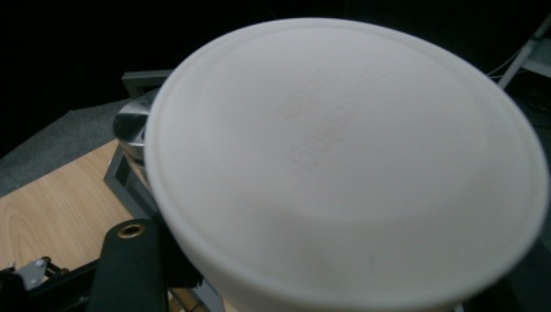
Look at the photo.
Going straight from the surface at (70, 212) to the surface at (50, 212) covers 2.6 cm.
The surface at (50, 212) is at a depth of 35.5 cm.
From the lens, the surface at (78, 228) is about 34.2 cm away.
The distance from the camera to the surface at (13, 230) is 33.9 cm.
